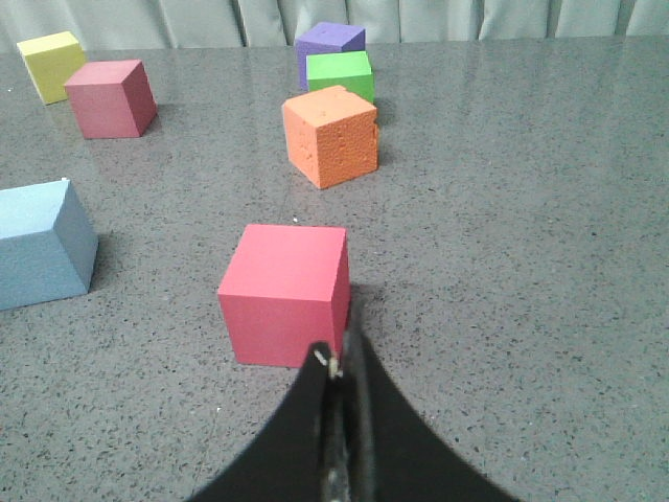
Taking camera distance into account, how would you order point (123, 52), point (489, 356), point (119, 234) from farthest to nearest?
point (123, 52), point (119, 234), point (489, 356)

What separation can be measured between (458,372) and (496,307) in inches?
2.29

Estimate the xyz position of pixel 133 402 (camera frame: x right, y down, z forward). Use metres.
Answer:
(-0.112, 0.093, 0.294)

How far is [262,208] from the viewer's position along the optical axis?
43.1cm

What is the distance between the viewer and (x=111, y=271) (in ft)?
1.25

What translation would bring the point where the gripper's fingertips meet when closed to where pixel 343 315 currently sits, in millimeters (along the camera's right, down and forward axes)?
(4, 14, 192)

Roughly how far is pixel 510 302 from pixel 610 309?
0.195ft

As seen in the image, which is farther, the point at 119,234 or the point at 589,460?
the point at 119,234

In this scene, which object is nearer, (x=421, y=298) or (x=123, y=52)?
(x=421, y=298)

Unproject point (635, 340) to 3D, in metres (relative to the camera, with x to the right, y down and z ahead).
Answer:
(0.178, 0.059, 0.304)

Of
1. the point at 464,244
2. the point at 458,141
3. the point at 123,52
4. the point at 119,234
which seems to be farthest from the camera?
the point at 123,52

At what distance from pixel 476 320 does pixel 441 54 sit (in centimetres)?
45.5

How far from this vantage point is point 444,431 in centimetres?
26.8

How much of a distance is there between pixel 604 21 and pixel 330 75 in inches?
16.41

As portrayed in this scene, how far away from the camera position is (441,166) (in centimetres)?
46.3

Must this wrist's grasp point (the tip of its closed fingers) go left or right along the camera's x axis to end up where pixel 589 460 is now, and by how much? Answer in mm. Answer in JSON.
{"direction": "right", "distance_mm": 122}

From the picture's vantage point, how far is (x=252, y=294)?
0.886 feet

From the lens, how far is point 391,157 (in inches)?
18.97

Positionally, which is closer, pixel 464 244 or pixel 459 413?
pixel 459 413

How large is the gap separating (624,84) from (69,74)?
63.6 cm

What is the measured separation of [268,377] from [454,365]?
10.8cm

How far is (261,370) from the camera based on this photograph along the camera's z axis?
0.30 m

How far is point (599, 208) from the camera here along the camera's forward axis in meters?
0.40

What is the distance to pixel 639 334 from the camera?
30.7 cm

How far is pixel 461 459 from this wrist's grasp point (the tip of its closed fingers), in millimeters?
49

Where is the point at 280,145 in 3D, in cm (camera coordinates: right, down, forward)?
(-5.0, -9.2, 51.1)

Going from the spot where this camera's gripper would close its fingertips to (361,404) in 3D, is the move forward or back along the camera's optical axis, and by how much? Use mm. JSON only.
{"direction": "back", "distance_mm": 31}
